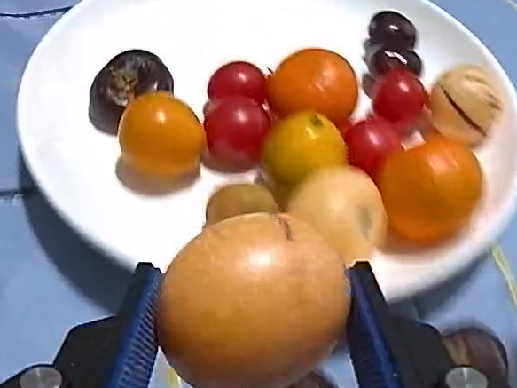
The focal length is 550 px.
1. A rangefinder aimed at the round tan fruit seen at (340, 201) accidentally measured the tan-orange round fruit seen at (251, 310) instead. Is the resulting reading for the round tan fruit seen at (340, 201) too low or too high?
Too low
2. Would pushing the tan-orange round fruit seen at (251, 310) away from the round tan fruit seen at (340, 201) send it rightward in this image?
No
3. Before grasping, the arm should get the round tan fruit seen at (340, 201) into the image centre. Should the camera yaw left or right?
Right
